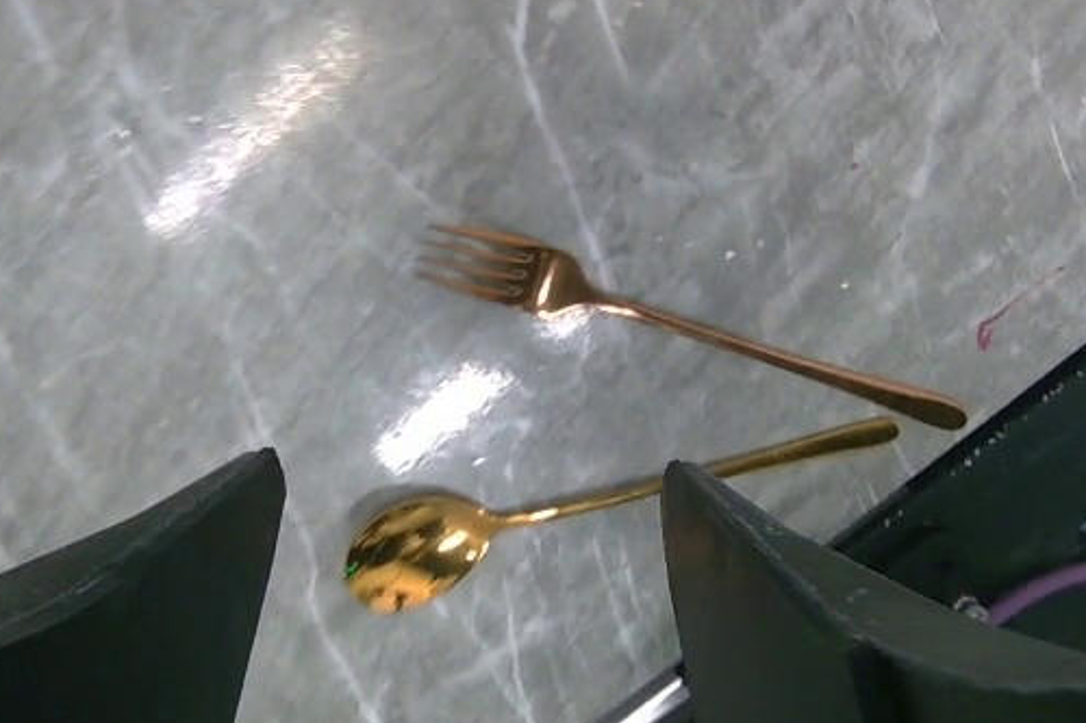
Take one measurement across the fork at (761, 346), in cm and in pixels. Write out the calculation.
Real span: about 21.1 cm
Edges: (425, 243), (965, 410)
Span in pixels = sqrt((965 - 425)^2 + (410 - 243)^2) = 565 px
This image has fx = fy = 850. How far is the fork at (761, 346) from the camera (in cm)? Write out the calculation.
Depth = focal length * real span / span in pixels = 850 * 21.1 / 565 = 31.7 cm
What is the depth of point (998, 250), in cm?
30.3
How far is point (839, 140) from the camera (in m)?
0.287
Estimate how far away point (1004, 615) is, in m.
0.336
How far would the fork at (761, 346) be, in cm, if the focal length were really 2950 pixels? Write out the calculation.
Depth = focal length * real span / span in pixels = 2950 * 21.1 / 565 = 110.2 cm
